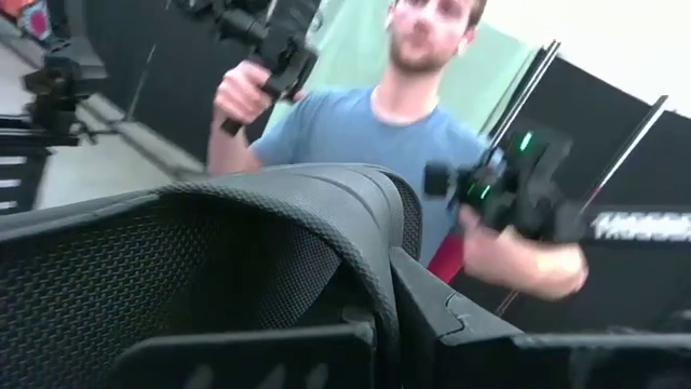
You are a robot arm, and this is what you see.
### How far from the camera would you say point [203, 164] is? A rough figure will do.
296 centimeters.

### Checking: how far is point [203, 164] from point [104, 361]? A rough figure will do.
310 centimeters.

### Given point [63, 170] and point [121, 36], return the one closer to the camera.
Point [63, 170].

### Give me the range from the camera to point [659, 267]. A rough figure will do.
154 centimeters.

